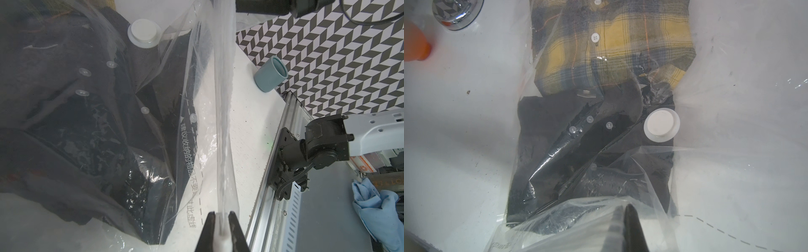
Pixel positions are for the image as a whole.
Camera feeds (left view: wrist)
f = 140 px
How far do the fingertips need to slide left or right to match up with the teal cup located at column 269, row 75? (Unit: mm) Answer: 178 millimeters right
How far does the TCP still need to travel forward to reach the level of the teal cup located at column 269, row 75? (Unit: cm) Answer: approx. 37.7 centimeters
